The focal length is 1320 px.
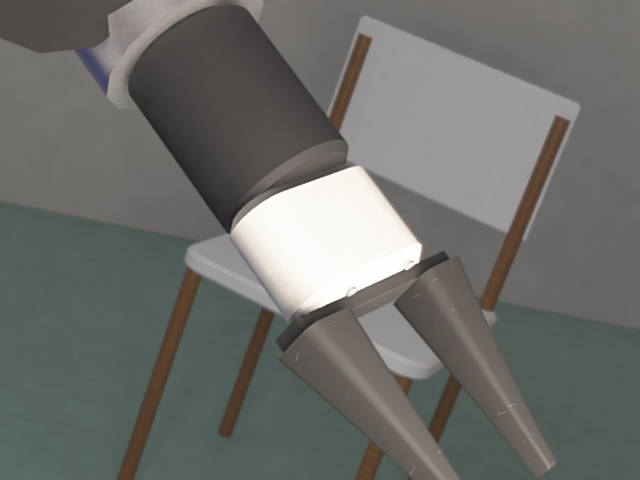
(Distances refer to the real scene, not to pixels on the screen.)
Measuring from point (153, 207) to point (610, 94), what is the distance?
1360mm

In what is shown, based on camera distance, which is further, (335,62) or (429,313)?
(335,62)

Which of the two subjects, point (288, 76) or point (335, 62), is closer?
point (288, 76)

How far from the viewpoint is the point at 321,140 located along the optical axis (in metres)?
0.493

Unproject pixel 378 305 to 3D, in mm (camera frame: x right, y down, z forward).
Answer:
(22, 25, 506)

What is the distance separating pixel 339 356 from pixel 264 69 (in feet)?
0.381

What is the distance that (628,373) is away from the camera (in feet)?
12.283

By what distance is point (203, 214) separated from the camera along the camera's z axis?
11.605ft

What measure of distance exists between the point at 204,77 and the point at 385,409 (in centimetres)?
14.2

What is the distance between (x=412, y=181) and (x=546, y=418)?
1.102 metres

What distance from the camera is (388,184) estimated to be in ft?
12.094

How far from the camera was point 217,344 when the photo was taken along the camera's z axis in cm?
295.5

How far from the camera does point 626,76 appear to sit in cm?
380.0

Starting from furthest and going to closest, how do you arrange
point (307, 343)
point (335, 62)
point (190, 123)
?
point (335, 62) > point (190, 123) > point (307, 343)

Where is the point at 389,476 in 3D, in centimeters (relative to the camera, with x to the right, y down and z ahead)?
(13.9, 47.2, 263.2)

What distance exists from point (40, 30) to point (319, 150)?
118mm

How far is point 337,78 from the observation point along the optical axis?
11.503ft

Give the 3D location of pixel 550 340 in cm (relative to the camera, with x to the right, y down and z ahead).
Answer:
(66.1, 28.8, 378.4)

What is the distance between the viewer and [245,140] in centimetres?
48.8

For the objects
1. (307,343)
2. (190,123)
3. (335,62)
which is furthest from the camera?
(335,62)

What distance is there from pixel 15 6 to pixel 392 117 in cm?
184.0

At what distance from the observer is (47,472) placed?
7.271ft
